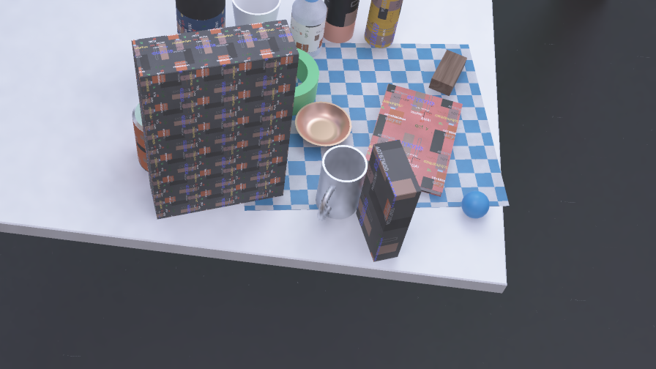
distance camera the box at [387, 200]
No need to be exact.
=> I'd estimate 1.1 metres.
What distance is there between the mug at [338, 191] and the box at [387, 200]? No need to be exact.
=> About 0.1 metres apart.
Depth comparison between the mug at [338, 191] and the block at [447, 72]: which is farther?
=> Looks like the block.
what's the real distance pixel [427, 317] to the block at [447, 72]
No need to be exact.
=> Just about 0.7 metres.
Which is the far one, pixel [269, 335] or pixel [354, 171]?
=> Pixel [269, 335] lies farther out.
